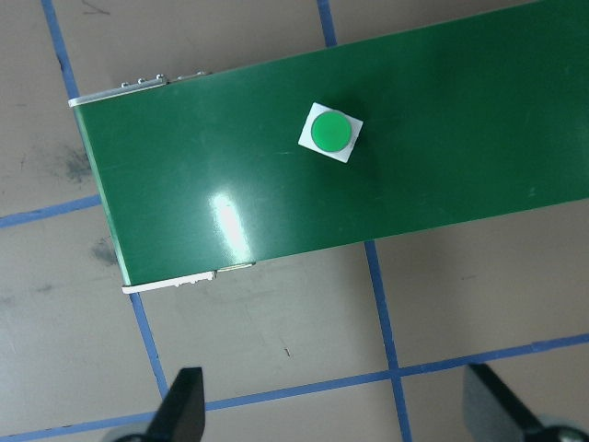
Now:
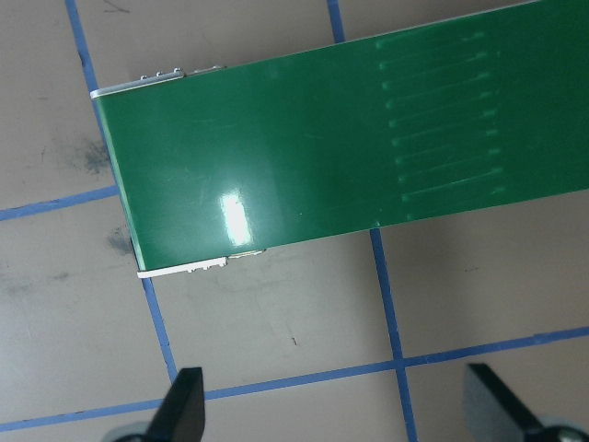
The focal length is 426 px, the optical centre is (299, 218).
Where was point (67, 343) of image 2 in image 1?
[53, 357]
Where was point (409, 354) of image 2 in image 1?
[405, 364]
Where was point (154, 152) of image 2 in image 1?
[136, 163]
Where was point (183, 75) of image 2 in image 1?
[166, 83]
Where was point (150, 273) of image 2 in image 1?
[135, 288]
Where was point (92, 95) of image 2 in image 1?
[70, 103]
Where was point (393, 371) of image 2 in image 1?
[388, 381]
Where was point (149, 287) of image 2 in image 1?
[136, 299]
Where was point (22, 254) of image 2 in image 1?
[4, 266]
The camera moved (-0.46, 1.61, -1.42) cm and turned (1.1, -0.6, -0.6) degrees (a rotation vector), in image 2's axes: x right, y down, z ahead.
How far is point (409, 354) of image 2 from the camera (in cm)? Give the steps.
Match in image 1: (405, 364)
Lens distortion: small
Without the rotation = (405, 364) rotated by (-1.1, 0.6, 0.6) degrees = (409, 375)
Disparity in y = 375 - 354 = 21 px
Pixels from centre = 375 - 218 = 157 px
Depth = (focal length * move down - pixels from centre * move ahead) / disparity = (426 * 1.61 - 157 * (-1.42)) / 21 = (685.86 - (-222.94)) / 21 = 908.8 / 21 = 43.3 cm
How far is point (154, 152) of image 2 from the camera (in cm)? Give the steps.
Match in image 1: (136, 163)
Lens distortion: small
Without the rotation = (136, 163) rotated by (-1.1, 0.6, 0.6) degrees = (142, 170)
Disparity in y = 170 - 152 = 18 px
Pixels from centre = 170 - 218 = -48 px
Depth = (focal length * move down - pixels from centre * move ahead) / disparity = (426 * 1.61 - (-48) * (-1.42)) / 18 = (685.86 - 68.16) / 18 = 617.7 / 18 = 34.3 cm
